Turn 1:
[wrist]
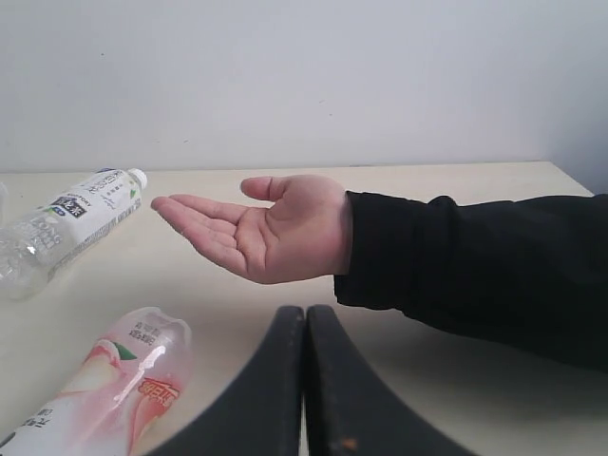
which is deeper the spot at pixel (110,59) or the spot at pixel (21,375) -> The spot at pixel (110,59).
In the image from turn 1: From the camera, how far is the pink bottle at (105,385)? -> 26.4cm.
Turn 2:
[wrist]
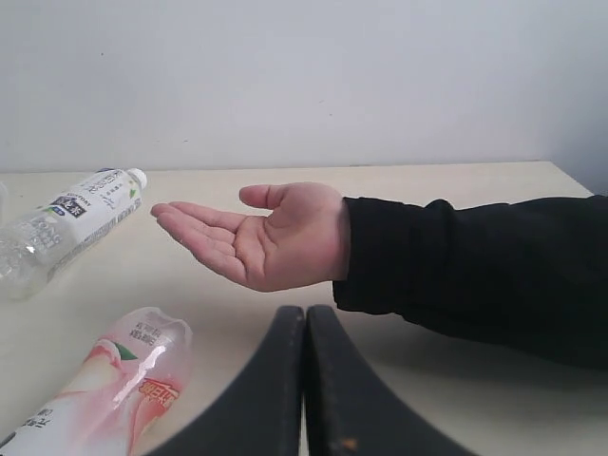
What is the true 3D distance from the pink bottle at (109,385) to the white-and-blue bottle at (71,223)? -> 23.9cm.
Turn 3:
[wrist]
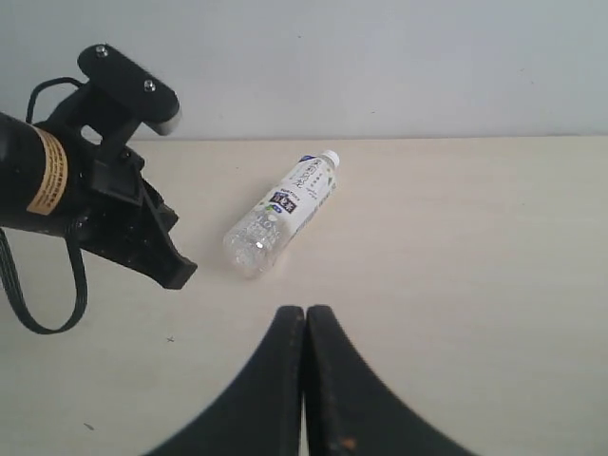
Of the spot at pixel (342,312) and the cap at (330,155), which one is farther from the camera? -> The cap at (330,155).
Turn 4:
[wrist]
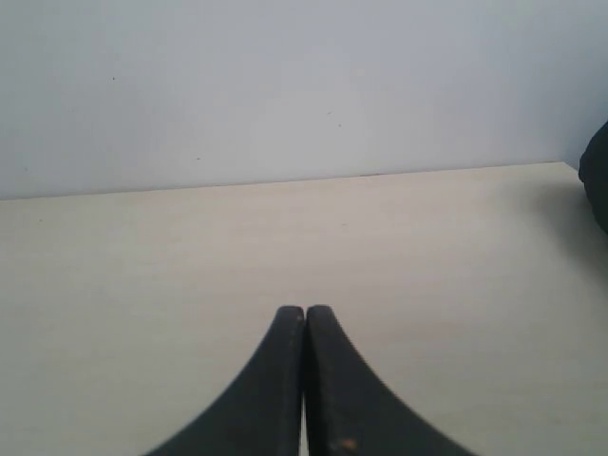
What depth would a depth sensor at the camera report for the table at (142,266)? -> 51.2cm.
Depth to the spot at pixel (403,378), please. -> 36.1cm.
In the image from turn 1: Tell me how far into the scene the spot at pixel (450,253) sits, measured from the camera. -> 27.9cm.
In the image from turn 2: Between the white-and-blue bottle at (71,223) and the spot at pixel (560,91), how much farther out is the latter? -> 18.4cm.
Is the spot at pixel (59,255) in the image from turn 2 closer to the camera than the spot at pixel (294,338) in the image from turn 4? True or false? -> False.
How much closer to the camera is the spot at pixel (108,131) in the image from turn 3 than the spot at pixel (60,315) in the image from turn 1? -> 10.3cm.
